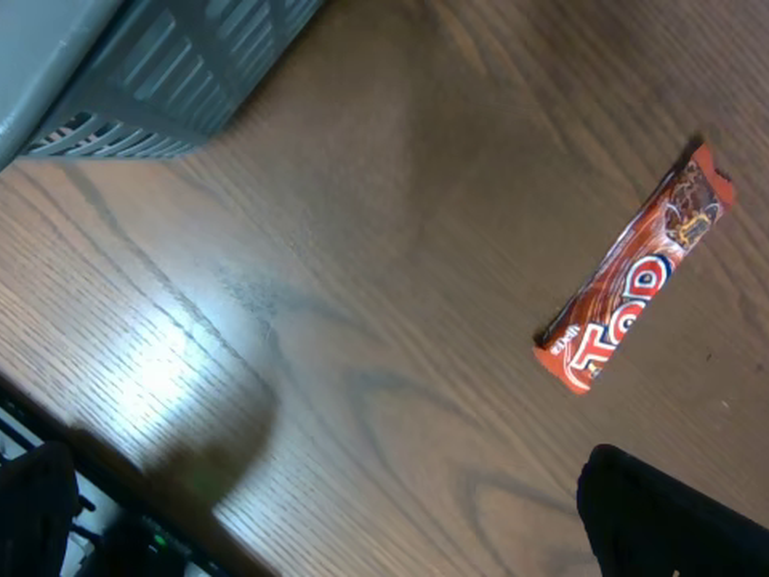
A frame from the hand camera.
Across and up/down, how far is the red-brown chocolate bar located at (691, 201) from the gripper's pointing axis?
24.5 centimeters right and 2.7 centimeters down.

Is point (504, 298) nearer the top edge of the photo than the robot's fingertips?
Yep.

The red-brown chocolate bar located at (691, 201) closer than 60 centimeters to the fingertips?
Yep.

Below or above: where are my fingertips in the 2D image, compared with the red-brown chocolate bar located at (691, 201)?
Below.

